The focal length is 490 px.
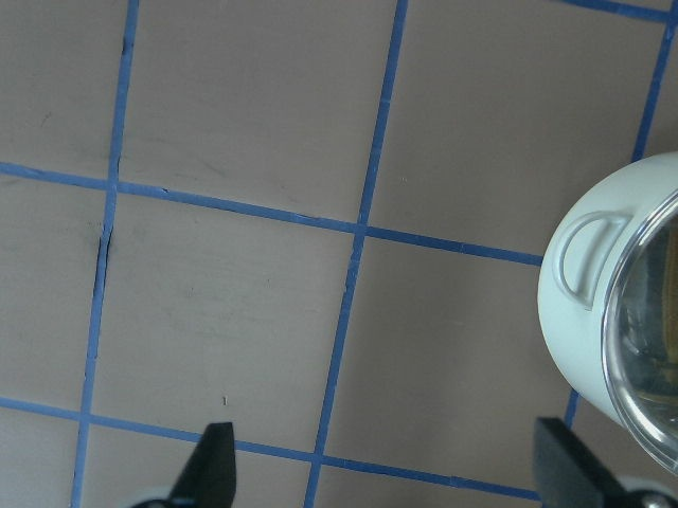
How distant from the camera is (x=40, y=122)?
46.1 centimetres

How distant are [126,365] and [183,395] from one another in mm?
64

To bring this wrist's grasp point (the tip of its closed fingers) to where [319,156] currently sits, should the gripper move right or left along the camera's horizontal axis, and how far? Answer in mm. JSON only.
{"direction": "left", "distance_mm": 35}

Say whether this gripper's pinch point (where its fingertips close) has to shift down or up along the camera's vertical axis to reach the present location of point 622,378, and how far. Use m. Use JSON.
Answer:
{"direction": "down", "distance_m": 0.031}

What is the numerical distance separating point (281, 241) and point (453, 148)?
185 mm

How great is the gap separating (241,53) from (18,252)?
0.952 ft

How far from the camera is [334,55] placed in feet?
1.474

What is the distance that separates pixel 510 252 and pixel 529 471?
0.227 metres

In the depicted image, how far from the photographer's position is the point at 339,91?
453 millimetres

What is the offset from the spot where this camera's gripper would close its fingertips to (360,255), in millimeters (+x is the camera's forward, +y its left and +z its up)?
(312, -5, 56)

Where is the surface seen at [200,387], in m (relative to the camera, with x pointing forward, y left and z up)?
(0.492, 0.143, -0.136)

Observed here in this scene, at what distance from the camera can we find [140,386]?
0.493 meters

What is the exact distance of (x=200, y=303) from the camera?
0.481 meters

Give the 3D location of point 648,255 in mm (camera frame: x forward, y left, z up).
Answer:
(430, -268, -2)

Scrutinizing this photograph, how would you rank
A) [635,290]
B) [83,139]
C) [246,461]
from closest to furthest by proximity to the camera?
[635,290] → [83,139] → [246,461]

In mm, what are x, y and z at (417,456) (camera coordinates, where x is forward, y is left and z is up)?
(498, -76, -207)

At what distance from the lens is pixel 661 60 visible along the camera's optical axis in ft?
1.460

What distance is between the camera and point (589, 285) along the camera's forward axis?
1.173 ft

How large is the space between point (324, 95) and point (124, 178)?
0.206 meters

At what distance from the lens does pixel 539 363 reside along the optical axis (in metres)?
0.483

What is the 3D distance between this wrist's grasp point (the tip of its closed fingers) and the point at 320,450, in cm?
36.9

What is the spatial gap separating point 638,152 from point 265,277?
1.217ft

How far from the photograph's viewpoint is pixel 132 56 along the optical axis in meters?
0.452

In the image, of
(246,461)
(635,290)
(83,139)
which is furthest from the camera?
(246,461)

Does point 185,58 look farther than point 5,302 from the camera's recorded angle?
No
